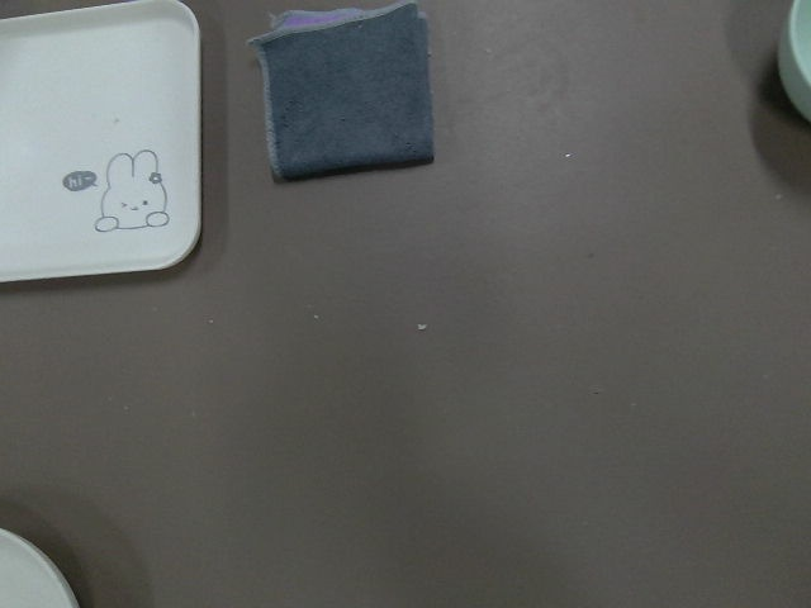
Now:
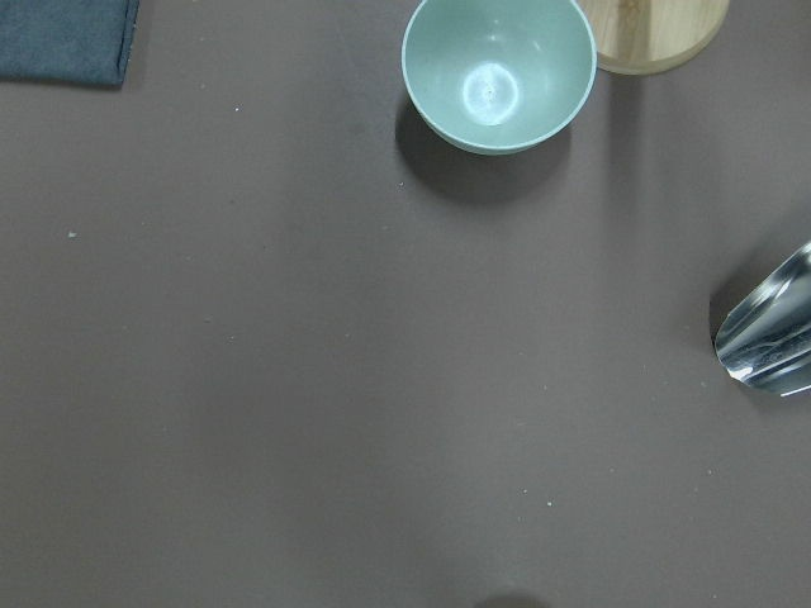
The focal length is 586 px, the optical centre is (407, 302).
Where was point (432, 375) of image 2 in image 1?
out of view
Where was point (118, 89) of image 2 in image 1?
[431, 161]
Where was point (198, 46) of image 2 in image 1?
[505, 98]
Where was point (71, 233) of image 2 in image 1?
[421, 325]
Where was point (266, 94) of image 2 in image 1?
[595, 132]
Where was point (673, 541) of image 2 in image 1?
out of view
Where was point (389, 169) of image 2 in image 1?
[757, 181]
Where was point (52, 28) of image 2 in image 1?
[349, 113]
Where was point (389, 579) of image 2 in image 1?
out of view
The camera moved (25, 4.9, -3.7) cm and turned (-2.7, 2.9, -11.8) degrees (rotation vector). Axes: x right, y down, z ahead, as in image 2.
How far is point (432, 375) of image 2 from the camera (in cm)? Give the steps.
In image 1: out of view, so can't triangulate
Estimated depth ≈ 43.2 cm
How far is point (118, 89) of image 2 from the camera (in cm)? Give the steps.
In image 1: (431, 161)
Lens distortion: small
Corrected for the turn = (431, 161) rotated by (2.7, -2.9, 11.8) degrees = (433, 137)
Parallax in x = 433 − 118 = 315 px
Pixels from centre = 433 − 407 = 26 px
Depth = (focal length × move right − pixels from centre × move ahead) / parallax = (586 × 25 − 26 × (-3.7)) / 315 = (14650 − (-96.2)) / 315 = 14746.2 / 315 = 46.8 cm
